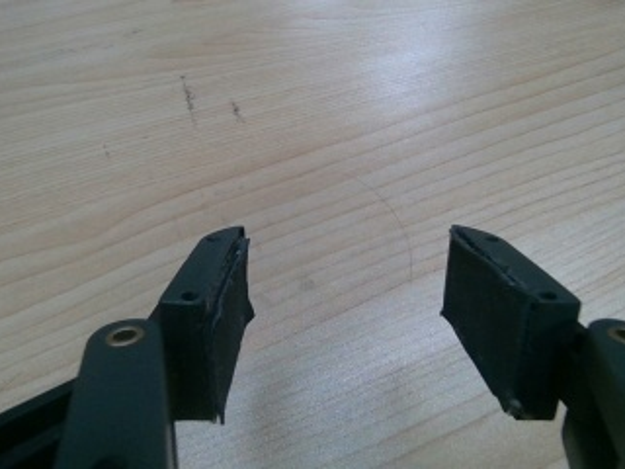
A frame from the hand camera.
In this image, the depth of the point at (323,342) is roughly 0.142 m.
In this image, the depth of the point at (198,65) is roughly 0.230 m.
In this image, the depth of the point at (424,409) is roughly 0.130 m.
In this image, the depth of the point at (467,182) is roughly 0.180 m.
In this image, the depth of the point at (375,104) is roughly 0.208 m.
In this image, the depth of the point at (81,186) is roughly 0.184 m.
